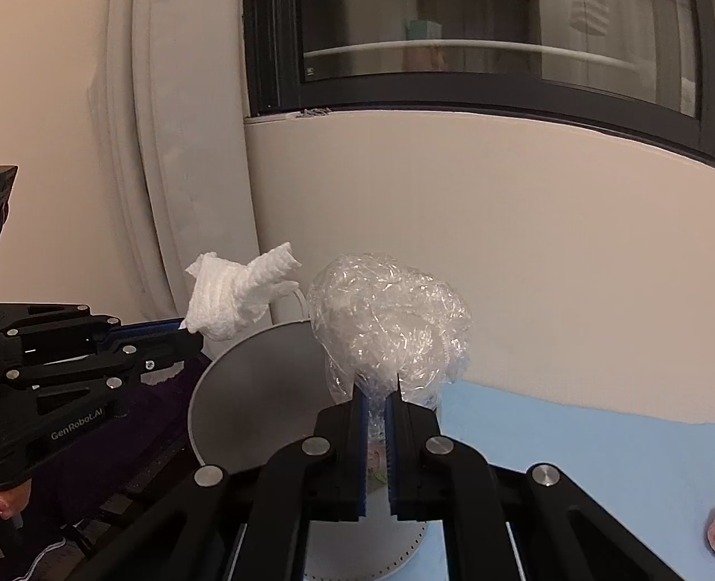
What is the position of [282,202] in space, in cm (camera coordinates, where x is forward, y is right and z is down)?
(64.1, -14.5, -17.0)

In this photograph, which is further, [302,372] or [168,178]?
[168,178]

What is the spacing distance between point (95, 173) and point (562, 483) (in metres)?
0.89

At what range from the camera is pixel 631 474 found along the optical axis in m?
0.38

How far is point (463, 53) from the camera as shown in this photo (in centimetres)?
45.3

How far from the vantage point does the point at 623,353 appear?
1.513 feet

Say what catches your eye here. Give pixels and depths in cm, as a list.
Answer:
- sheet (598, 454): 43.7 cm
- lid (258, 398): 37.1 cm
- tissue (241, 292): 15.5 cm

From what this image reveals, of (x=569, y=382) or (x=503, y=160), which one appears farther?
(x=569, y=382)

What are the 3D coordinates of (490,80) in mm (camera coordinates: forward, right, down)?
(438, 204, -331)

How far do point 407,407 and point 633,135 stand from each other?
55.4cm

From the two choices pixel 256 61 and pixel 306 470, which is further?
pixel 256 61

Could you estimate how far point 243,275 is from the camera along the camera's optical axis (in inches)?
6.24

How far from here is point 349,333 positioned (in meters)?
0.13

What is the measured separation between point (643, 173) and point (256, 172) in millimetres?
677

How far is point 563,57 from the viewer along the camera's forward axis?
15.06 inches

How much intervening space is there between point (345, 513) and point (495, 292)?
52.2cm

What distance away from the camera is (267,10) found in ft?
1.71

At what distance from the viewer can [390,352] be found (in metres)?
0.12
